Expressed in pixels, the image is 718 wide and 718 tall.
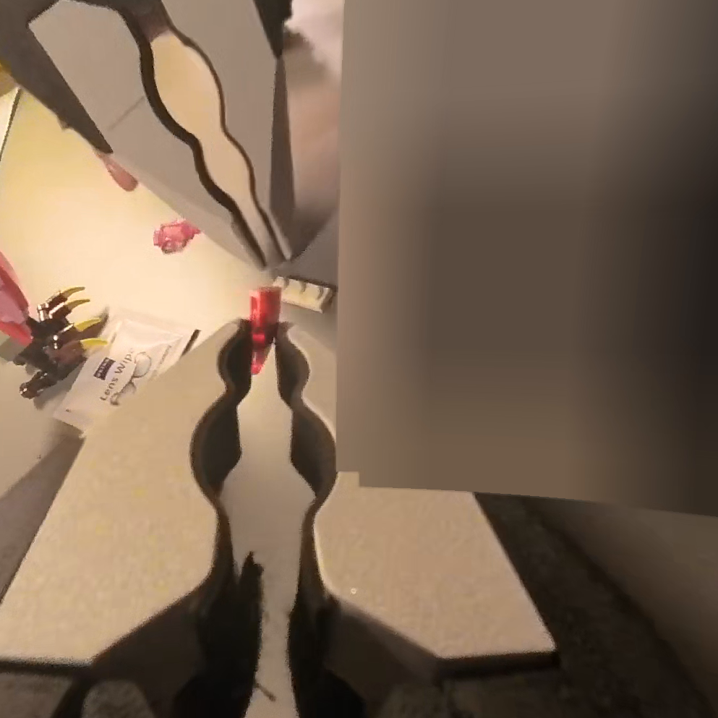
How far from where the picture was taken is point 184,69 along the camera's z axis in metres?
0.319

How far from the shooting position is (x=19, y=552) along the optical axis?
68mm

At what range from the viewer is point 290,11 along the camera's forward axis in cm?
29.2

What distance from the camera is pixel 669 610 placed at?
0.125m

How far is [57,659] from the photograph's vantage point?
0.188 feet

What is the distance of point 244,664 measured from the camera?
0.148 metres

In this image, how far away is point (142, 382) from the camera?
0.212m

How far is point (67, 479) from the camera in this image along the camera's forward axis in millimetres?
81
